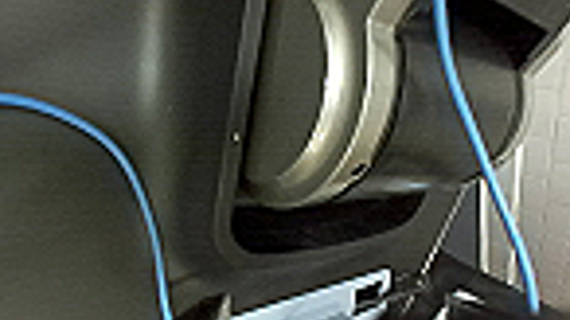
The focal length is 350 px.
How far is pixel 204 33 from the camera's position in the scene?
0.554 ft

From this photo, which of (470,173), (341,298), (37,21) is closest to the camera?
(37,21)

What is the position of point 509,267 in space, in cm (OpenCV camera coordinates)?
(87.7, 42.1, 138.8)

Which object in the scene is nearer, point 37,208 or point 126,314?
point 37,208

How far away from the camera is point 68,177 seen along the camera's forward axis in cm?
15.6

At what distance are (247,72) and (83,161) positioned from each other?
87mm

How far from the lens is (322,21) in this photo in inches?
5.56

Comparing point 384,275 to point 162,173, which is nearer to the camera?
point 162,173

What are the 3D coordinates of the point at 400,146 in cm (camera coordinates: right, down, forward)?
(5.1, -0.6, 15.7)

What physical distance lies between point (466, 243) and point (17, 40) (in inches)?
59.85

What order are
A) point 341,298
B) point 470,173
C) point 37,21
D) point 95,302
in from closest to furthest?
point 37,21, point 95,302, point 470,173, point 341,298

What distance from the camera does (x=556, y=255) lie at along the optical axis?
1.187 meters

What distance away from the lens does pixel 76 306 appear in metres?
0.169

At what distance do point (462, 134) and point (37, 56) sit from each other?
0.658 ft

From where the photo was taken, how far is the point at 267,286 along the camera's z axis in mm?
247

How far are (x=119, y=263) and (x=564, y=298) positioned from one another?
5.281 ft

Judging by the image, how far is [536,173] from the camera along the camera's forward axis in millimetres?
1062

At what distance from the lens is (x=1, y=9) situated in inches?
5.30

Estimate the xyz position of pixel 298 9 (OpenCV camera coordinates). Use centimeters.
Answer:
(0.6, -6.4, 15.1)

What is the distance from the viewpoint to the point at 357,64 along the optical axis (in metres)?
0.137

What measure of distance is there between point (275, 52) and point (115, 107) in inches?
3.17

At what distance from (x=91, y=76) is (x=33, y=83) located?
23 mm

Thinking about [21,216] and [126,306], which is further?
[126,306]
